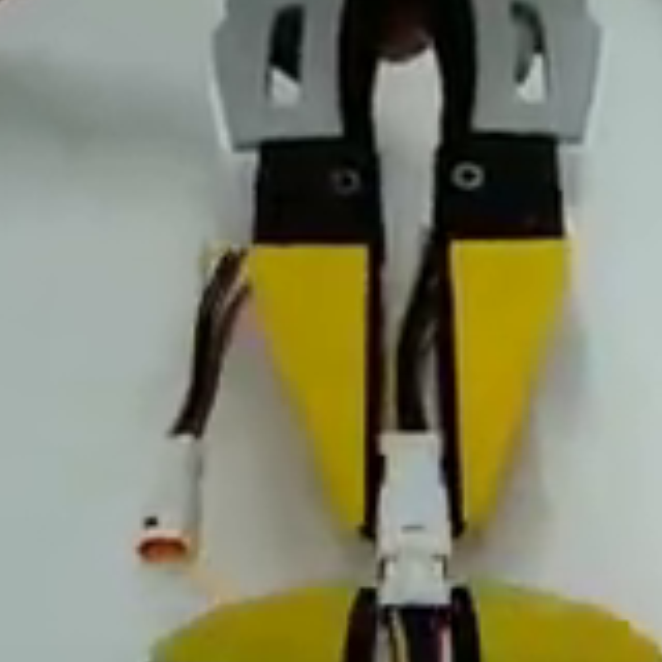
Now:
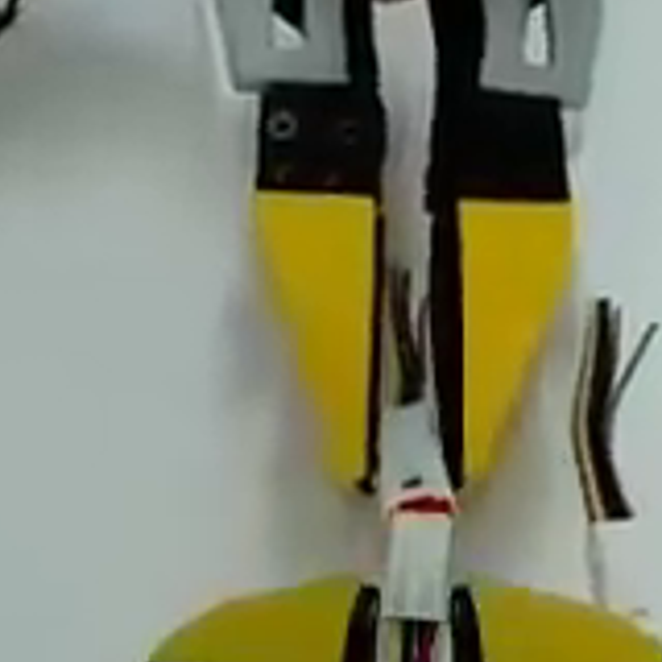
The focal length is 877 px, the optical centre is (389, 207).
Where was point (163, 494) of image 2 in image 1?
[4, 475]
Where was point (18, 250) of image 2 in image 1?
out of view
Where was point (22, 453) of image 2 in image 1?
out of view
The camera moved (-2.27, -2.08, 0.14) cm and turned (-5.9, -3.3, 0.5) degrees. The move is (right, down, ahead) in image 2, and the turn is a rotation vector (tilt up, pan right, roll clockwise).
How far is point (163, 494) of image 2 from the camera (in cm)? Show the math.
Same point in image 1: (4, 475)
Lens distortion: too large to triangulate
Estimated depth: about 17.2 cm
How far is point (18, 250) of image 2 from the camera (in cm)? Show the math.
Same point in image 1: out of view, so can't triangulate
Estimated depth: about 23.7 cm
